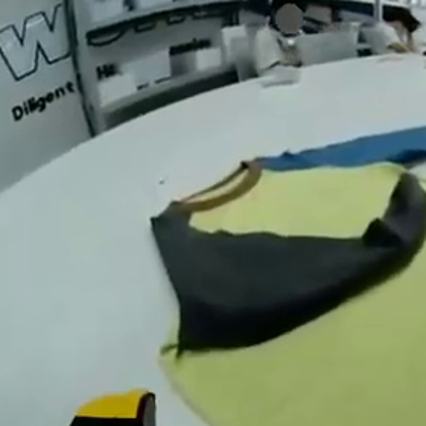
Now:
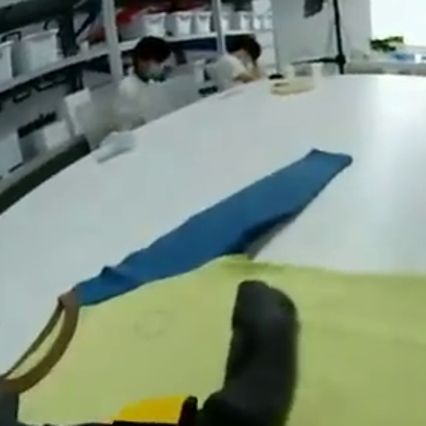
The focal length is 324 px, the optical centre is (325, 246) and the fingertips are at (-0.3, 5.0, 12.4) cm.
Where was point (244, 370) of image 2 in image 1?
[397, 216]
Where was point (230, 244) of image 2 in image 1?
[392, 156]
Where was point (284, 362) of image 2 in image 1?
[421, 225]
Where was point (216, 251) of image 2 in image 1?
[380, 158]
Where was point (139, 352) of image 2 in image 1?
[313, 201]
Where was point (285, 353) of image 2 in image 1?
[422, 221]
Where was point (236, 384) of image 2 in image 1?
[392, 220]
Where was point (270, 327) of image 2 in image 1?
[416, 203]
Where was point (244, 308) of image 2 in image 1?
[402, 187]
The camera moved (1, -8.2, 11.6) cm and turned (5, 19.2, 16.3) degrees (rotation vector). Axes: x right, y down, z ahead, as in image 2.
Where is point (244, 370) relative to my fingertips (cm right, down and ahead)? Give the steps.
Match in image 1: (397, 216)
Lens distortion: too large to triangulate
Depth ≈ 18.8 cm
Right of the camera ≈ -5.1 cm
Down from the camera ≈ 7.7 cm
Offset = (right, down, depth) - fingertips = (-5.1, 7.7, 18.8) - (-0.3, 5.0, 12.4) = (-4.8, 2.7, 6.4) cm
Is that point where the fingertips would close? no
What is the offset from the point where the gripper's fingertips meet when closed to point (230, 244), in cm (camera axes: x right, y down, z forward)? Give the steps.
Match in image 1: (392, 156)
Lens distortion: too large to triangulate
Depth ≈ 31.3 cm
Right of the camera ≈ -9.5 cm
Down from the camera ≈ -0.3 cm
Offset = (right, down, depth) - fingertips = (-9.5, -0.3, 31.3) - (-0.3, 5.0, 12.4) = (-9.2, -5.3, 18.9) cm
Is that point where the fingertips would close? no
